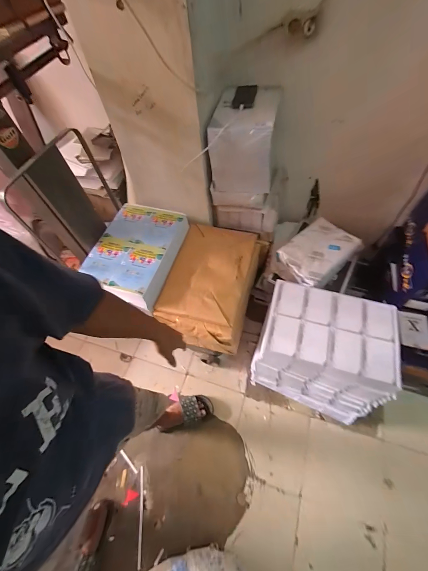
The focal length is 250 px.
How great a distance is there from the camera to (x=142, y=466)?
1085 mm

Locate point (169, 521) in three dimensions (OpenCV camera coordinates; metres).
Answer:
(-0.173, 0.910, 0.982)

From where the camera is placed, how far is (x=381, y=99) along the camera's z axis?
38.32 inches

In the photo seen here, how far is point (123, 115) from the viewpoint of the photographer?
2.993ft

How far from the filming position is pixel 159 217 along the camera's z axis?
3.755 ft

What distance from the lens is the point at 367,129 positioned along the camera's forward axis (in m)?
1.050

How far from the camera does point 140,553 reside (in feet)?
3.080

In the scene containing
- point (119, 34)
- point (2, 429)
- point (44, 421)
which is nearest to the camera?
point (2, 429)

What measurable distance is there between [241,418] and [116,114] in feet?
4.354

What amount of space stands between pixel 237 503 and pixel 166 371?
0.607m

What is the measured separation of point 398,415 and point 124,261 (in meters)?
1.332

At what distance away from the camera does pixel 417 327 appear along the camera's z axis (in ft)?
3.268

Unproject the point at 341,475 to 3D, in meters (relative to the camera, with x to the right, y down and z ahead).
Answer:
(0.511, 0.760, 1.019)

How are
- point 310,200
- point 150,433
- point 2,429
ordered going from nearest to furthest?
point 2,429, point 150,433, point 310,200

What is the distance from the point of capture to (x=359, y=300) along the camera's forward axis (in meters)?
0.978

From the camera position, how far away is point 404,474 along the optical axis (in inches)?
39.57

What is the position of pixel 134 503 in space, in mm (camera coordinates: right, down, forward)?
(-321, 876, 1027)

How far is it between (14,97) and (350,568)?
247.0 centimetres

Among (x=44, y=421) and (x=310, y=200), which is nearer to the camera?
(x=44, y=421)

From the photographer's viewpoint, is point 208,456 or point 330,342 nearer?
point 330,342

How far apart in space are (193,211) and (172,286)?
417mm

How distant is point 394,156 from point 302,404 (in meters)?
1.150

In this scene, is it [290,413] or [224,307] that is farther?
[290,413]
